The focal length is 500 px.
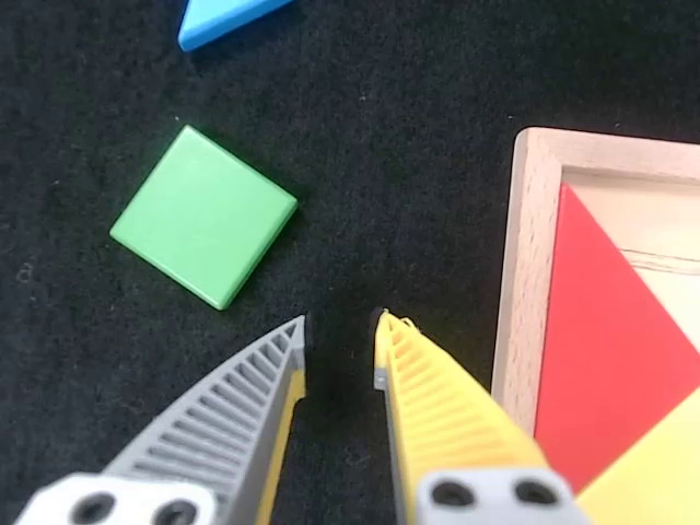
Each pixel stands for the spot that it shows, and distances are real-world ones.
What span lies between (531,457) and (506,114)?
97 mm

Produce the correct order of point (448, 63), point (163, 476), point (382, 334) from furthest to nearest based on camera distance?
1. point (448, 63)
2. point (382, 334)
3. point (163, 476)

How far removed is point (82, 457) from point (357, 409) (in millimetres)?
74

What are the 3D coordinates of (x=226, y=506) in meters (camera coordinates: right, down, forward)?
(-0.016, 0.036, 0.072)

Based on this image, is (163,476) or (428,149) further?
(428,149)

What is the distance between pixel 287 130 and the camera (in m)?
0.138

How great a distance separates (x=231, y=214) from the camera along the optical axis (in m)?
0.127

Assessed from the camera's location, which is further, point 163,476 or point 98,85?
point 98,85

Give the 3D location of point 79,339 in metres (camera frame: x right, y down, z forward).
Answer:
(-0.069, 0.022, 0.133)

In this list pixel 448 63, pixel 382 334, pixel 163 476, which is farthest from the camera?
pixel 448 63

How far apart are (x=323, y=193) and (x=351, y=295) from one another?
0.030 m

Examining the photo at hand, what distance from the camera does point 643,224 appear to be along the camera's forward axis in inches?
5.68

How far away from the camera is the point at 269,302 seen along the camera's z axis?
0.137 m

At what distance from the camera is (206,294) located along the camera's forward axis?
0.126 meters

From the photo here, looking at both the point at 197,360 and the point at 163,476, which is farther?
the point at 197,360

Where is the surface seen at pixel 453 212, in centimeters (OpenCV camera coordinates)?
(3.3, -1.2, 14.1)

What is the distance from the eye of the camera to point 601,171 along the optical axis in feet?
0.462

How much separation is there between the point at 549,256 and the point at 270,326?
0.260 ft

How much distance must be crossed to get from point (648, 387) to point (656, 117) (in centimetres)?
7.8

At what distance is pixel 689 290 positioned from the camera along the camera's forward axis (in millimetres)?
145

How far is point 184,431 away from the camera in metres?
0.088

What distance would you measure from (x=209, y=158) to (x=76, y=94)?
0.139 feet

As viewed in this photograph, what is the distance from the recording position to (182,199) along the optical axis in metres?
0.127
